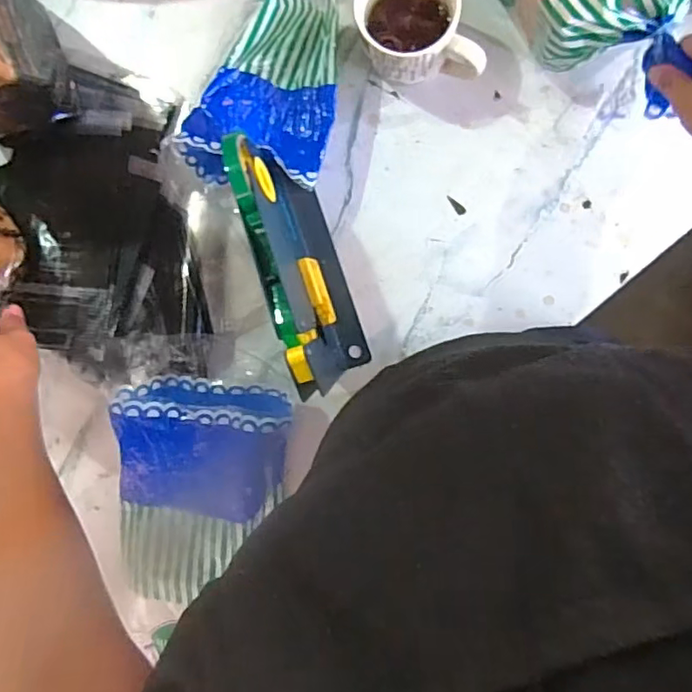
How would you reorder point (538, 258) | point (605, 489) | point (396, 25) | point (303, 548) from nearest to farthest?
point (605, 489) < point (303, 548) < point (396, 25) < point (538, 258)

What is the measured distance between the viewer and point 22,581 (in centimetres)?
37.4

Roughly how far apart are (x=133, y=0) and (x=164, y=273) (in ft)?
0.953

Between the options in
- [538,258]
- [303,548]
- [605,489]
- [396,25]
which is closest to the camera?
[605,489]

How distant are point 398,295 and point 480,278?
8.1cm

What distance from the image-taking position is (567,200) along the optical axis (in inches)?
20.80

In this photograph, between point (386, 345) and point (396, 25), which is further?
point (386, 345)

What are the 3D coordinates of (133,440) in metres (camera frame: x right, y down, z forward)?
(-0.189, 0.081, 0.519)

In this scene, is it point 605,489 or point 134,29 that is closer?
point 605,489

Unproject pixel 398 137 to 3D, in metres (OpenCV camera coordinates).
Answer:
(0.051, -0.207, 0.544)

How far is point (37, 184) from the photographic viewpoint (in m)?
0.579

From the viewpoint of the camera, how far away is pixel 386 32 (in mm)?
485

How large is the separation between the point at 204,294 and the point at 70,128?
0.223 metres

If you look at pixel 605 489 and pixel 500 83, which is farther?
pixel 500 83

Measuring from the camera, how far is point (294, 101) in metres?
0.511

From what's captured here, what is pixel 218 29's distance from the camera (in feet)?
1.811

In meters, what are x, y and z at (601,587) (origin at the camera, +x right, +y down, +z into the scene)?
(0.076, 0.071, 0.179)

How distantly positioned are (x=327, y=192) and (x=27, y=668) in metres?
0.427

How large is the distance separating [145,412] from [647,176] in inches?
19.79

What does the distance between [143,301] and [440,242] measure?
0.303 meters

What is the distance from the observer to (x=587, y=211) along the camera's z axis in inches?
20.75

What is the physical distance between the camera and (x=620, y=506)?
7.45 inches

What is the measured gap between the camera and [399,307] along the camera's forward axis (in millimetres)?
555
